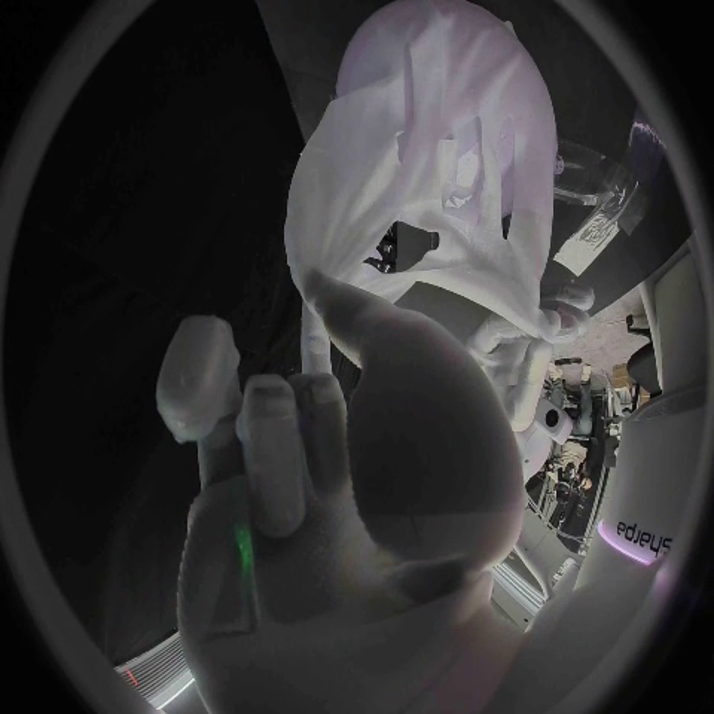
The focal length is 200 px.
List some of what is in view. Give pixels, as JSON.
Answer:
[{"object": "sheet face mask", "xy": [446, 149]}]

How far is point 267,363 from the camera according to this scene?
90.2 centimetres

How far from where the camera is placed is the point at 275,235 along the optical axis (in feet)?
2.144
